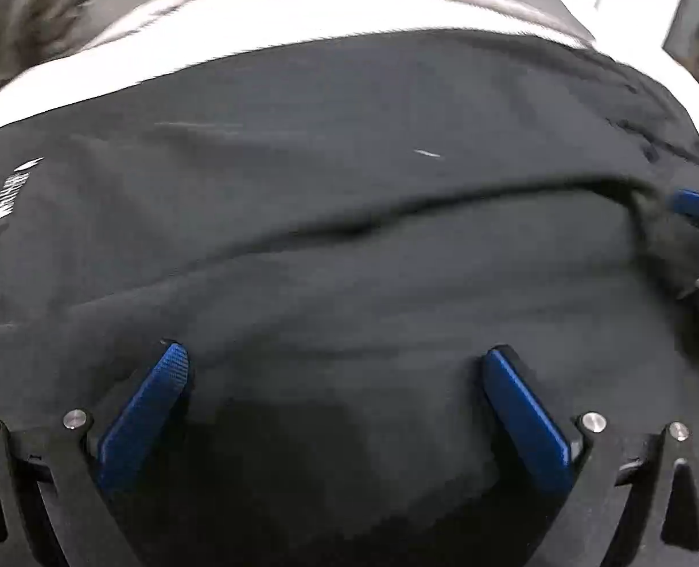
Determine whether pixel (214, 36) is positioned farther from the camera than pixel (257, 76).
yes
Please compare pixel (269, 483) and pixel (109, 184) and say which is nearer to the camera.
Pixel (269, 483), it seems.
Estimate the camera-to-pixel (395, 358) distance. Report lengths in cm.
The camera is 11.4 cm from pixel (395, 358).
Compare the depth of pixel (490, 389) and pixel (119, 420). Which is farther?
Looks like pixel (490, 389).
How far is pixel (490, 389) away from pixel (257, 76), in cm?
Looks like 22.7 cm.
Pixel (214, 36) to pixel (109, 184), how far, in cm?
Close to 21.9 cm.
